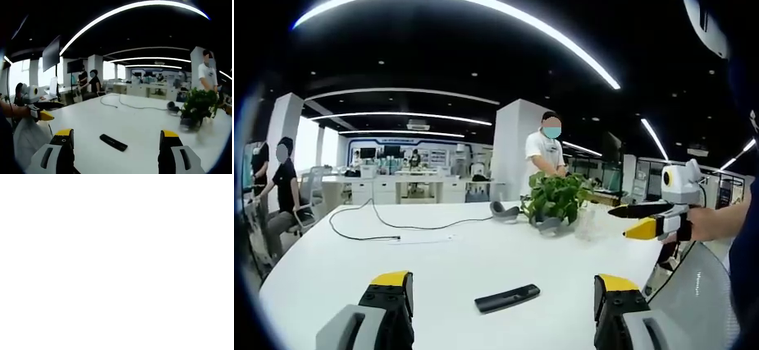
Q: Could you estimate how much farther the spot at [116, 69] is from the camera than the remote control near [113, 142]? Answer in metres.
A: 4.43 metres.
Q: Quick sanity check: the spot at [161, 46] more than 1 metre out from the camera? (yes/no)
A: Yes.
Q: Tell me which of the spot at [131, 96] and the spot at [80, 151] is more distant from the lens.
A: The spot at [131, 96].
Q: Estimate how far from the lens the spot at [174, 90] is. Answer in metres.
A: 2.04 metres.
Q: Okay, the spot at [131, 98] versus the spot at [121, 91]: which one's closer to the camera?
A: The spot at [131, 98].
